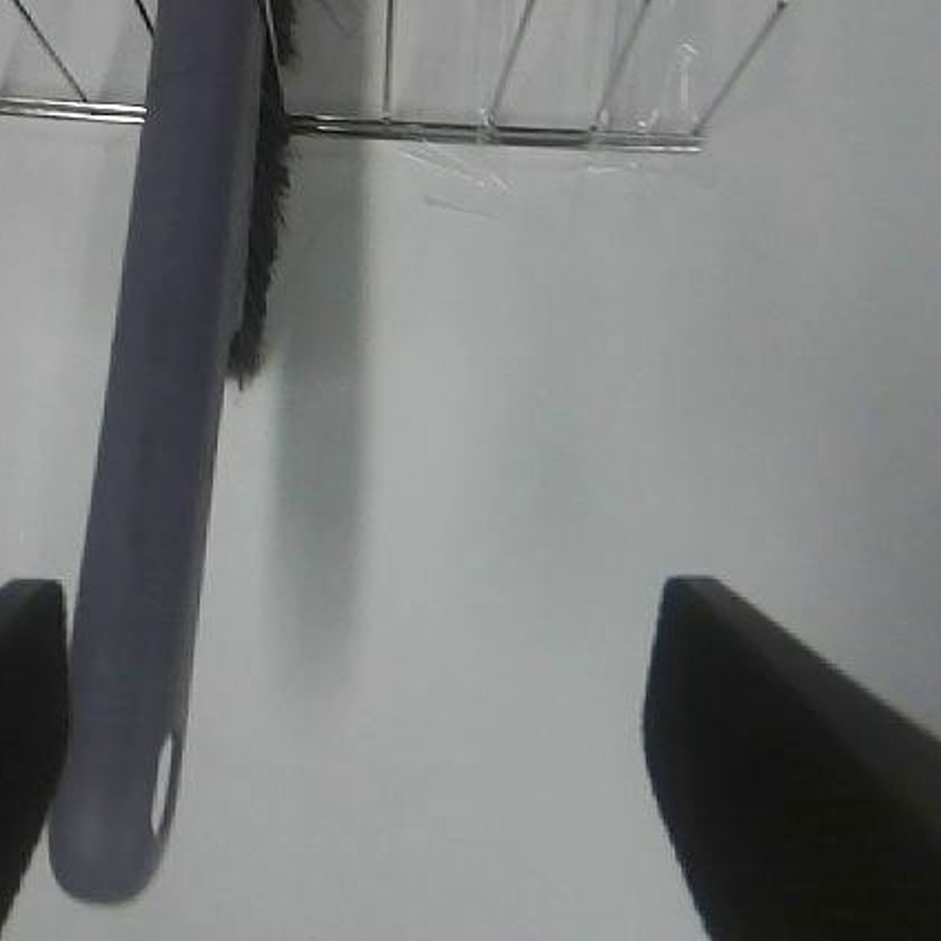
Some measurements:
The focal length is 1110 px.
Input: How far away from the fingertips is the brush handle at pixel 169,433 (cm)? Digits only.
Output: 15.7
